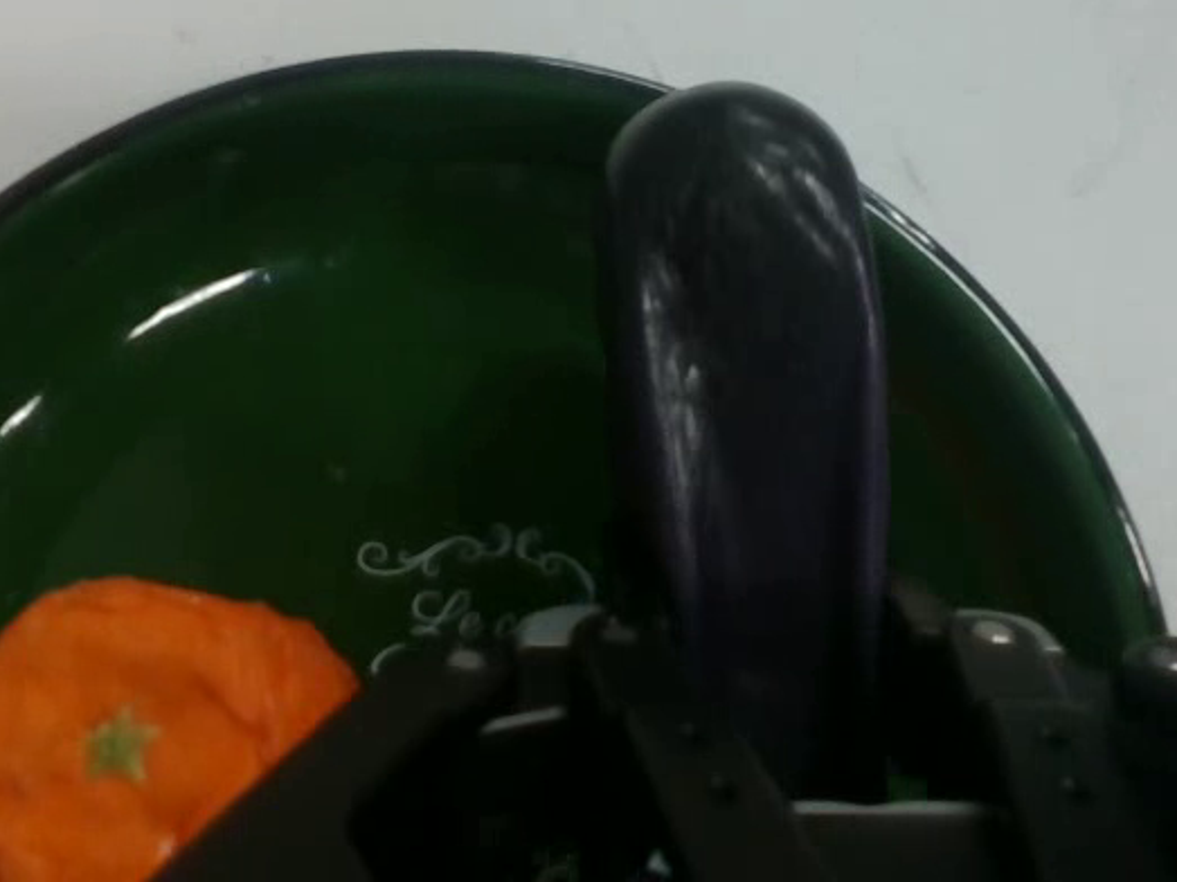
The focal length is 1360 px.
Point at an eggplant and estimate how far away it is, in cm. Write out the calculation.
Pixel: (746, 412)
Edges: (617, 444), (887, 436)
Size in the image = sqrt((887 - 617)**2 + (444 - 436)**2) = 270 px
Physical size ~ 3.2 cm
Depth = focal length * physical size / size in the image = 1360 * 3.2 / 270 = 16.1 cm
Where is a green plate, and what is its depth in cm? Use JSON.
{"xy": [151, 388], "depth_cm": 24.4}
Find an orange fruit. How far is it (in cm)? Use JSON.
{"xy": [138, 725], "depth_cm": 18.5}
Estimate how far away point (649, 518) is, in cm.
15.6
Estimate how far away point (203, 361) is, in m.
0.246
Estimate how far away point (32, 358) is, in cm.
23.4
